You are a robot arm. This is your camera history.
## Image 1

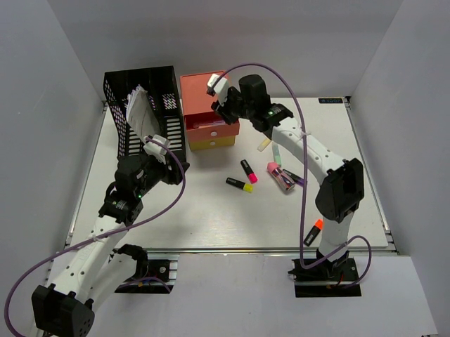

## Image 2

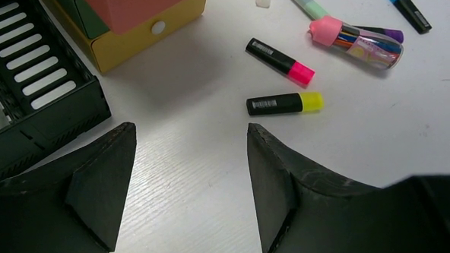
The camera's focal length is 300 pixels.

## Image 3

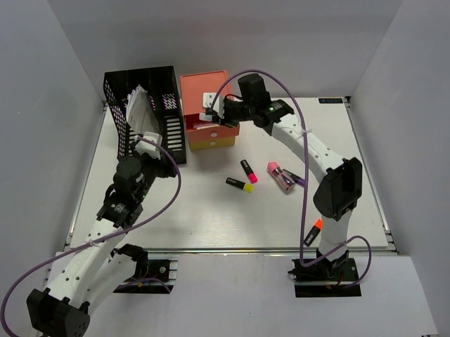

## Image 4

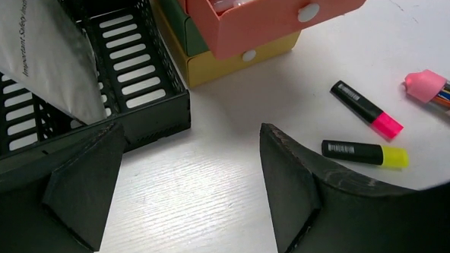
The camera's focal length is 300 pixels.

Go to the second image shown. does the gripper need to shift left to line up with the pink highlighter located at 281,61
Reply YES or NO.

NO.

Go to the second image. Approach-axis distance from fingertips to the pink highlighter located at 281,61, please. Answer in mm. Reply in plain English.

The approach depth from the fingertips to the pink highlighter located at 281,61 is about 232 mm.

